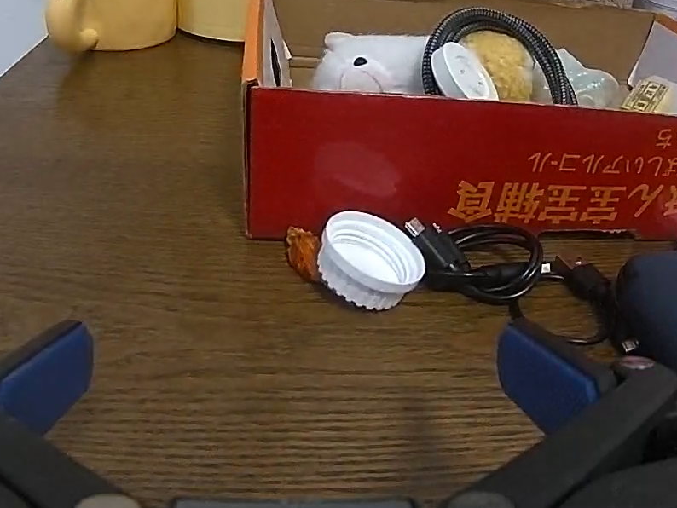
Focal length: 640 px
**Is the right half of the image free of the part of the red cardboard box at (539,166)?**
no

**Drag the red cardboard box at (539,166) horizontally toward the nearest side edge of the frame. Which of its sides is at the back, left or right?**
left

